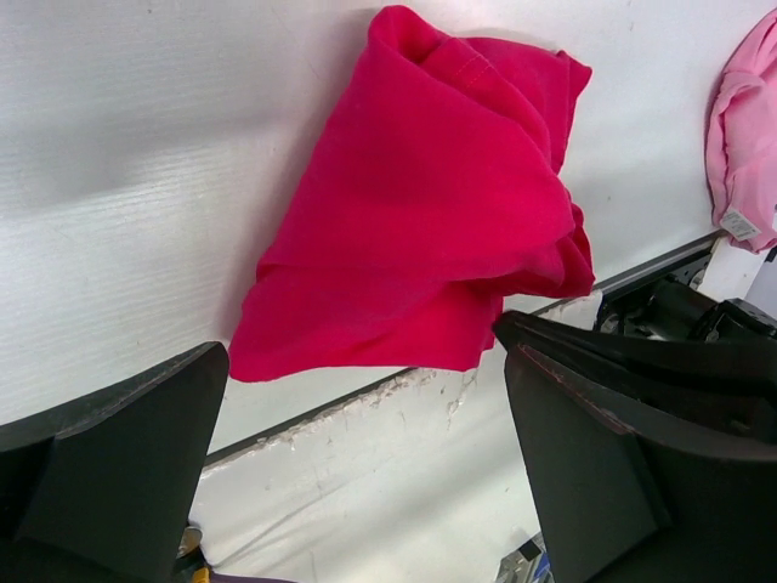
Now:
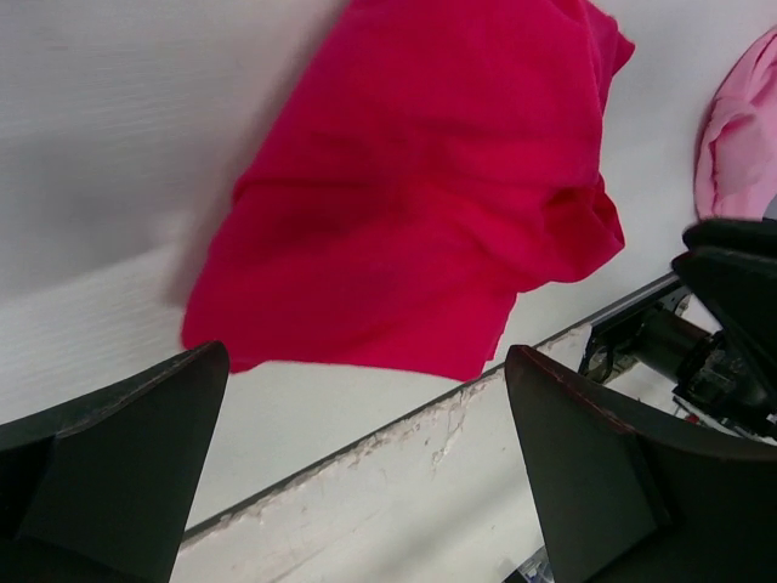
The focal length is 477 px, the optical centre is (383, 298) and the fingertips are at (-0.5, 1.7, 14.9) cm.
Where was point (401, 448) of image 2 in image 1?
[418, 394]
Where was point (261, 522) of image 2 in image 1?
[292, 448]
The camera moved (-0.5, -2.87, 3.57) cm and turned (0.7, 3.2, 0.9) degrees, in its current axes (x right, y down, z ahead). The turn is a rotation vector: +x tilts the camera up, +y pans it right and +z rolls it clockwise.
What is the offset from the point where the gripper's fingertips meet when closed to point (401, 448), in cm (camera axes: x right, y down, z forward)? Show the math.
Same point in image 1: (418, 394)
Lens distortion: small
Corrected for the turn = (418, 394) rotated by (-0.7, -3.2, -0.9) degrees = (393, 399)
Disparity in y = 399 − 448 = -49 px
Pixels from centre = 399 − 298 = 101 px
Depth = (focal length × move down − pixels from centre × move ahead) ÷ disparity = (477 × (-2.87) − 101 × 3.57) ÷ (-49) = (-1368.99 − 360.57) ÷ (-49) = -1729.56 ÷ (-49) = 35.3 cm
Right of the camera = (x − centre x) × depth ÷ focal length = (401 − 383) × 35.3 ÷ 477 = 1.3 cm
Down from the camera = (y − centre y) × depth ÷ focal length = (448 − 298) × 35.3 ÷ 477 = 11.1 cm
Offset = (right, down, depth) − fingertips = (1.3, 11.1, 35.3) − (-0.5, 1.7, 14.9) = (1.8, 9.4, 20.4) cm
Between the fingers? no
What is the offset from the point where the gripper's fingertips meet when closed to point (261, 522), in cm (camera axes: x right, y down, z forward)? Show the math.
Same point in image 1: (292, 448)
Lens distortion: small
Corrected for the turn = (292, 448) rotated by (-0.7, -3.2, -0.9) degrees = (266, 458)
Disparity in y = 458 − 522 = -64 px
Pixels from centre = 458 − 298 = 160 px
Depth = (focal length × move down − pixels from centre × move ahead) ÷ disparity = (477 × (-2.87) − 160 × 3.57) ÷ (-64) = (-1368.99 − 571.2) ÷ (-64) = -1940.19 ÷ (-64) = 30.3 cm
Right of the camera ≈ -7.9 cm
Down from the camera ≈ 14.4 cm
Offset = (right, down, depth) − fingertips = (-7.9, 14.4, 30.3) − (-0.5, 1.7, 14.9) = (-7.4, 12.7, 15.4) cm
Between the fingers? no
